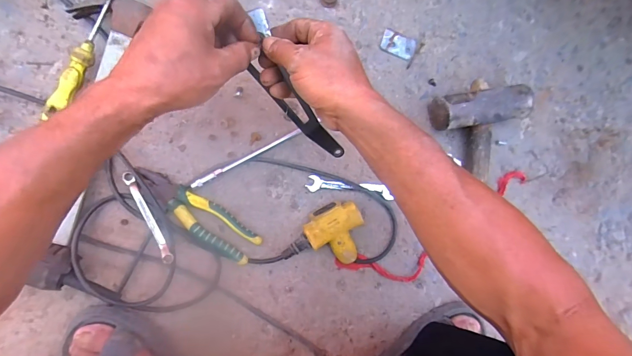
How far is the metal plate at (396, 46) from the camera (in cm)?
51.4
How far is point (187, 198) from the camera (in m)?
0.458
